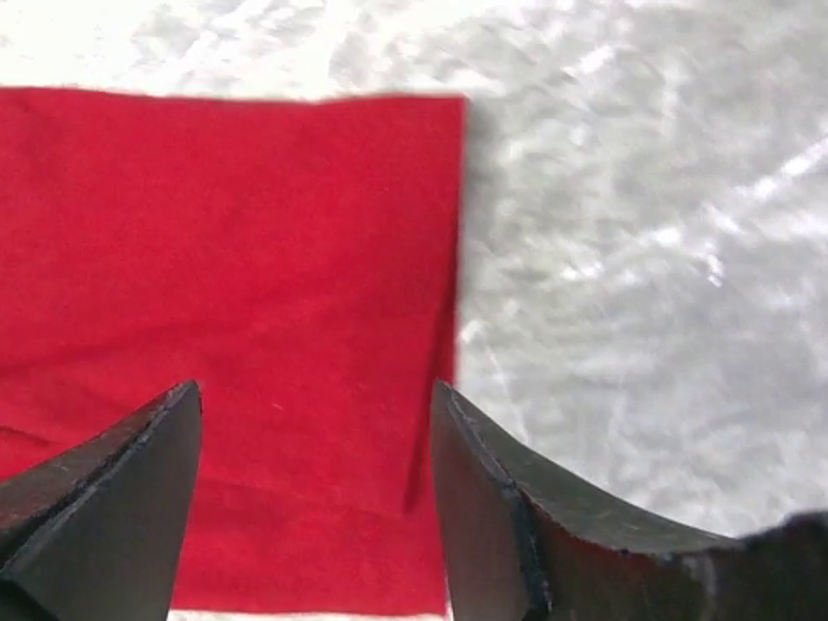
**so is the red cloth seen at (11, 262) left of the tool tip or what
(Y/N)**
Y

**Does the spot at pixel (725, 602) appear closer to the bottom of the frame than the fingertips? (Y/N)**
Y

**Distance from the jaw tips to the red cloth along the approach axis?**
3.9 inches

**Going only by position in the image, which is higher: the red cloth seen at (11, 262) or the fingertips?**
the red cloth seen at (11, 262)

